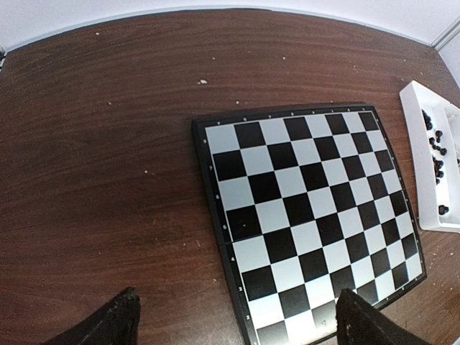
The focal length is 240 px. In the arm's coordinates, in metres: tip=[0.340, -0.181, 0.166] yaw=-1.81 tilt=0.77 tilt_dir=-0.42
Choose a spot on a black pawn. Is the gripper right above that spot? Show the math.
Black pawn: at (443, 208)
Spot straight below the gripper: (214, 277)
Gap right in the image: about 0.372 m
Gap up in the image: about 0.072 m
Image right, in the arm's axes = (cos(yaw), sin(yaw)) = (cos(-1.81), sin(-1.81)) = (-0.237, -0.972)
Image up, in the arm's axes = (-sin(yaw), cos(yaw)) = (0.972, -0.237)
Move = gap right * image right + gap up * image up = 0.372 * (-0.237, -0.972) + 0.072 * (0.972, -0.237) = (-0.018, -0.379) m
Goal = tip + move = (0.340, -0.181) + (-0.018, -0.379) = (0.322, -0.560) m
Distance to move = sqrt((-0.018)^2 + (-0.379)^2) = 0.379 m
Lined up (within 0.02 m)? 0.379 >= 0.02, so no
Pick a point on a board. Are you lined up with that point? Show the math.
Board: at (310, 208)
Spot straight below the gripper: (214, 277)
Gap right in the image: about 0.105 m
Gap up in the image: about 0.075 m
Image right, in the arm's axes = (cos(yaw), sin(yaw)) = (cos(-1.81), sin(-1.81)) = (-0.237, -0.972)
Image up, in the arm's axes = (-sin(yaw), cos(yaw)) = (0.972, -0.237)
Move = gap right * image right + gap up * image up = 0.105 * (-0.237, -0.972) + 0.075 * (0.972, -0.237) = (0.048, -0.120) m
Goal = tip + move = (0.340, -0.181) + (0.048, -0.120) = (0.388, -0.301) m
Distance to move = sqrt(0.048^2 + (-0.120)^2) = 0.129 m
Lined up (within 0.02 m)? 0.129 >= 0.02, so no
